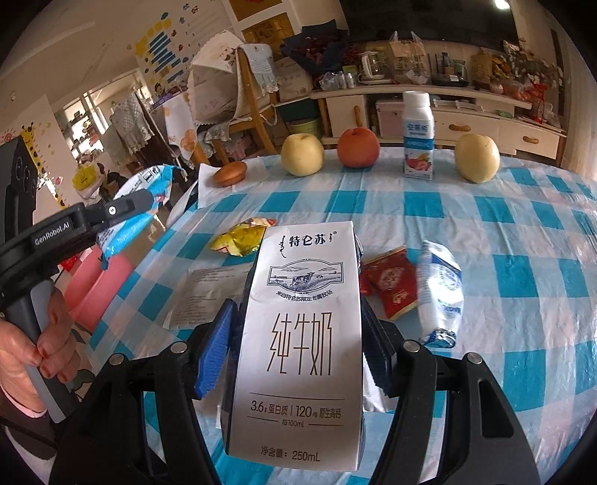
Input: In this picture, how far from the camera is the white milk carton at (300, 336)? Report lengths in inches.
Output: Around 3.6 inches.
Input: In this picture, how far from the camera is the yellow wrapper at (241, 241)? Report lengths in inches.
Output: Around 10.4 inches.
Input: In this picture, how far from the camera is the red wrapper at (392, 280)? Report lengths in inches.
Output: Around 7.3 inches.
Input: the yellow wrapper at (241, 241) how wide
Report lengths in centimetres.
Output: The yellow wrapper at (241, 241): about 3.9 centimetres.
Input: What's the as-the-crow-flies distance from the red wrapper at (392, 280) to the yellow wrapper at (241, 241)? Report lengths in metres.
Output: The distance is about 0.171 metres.
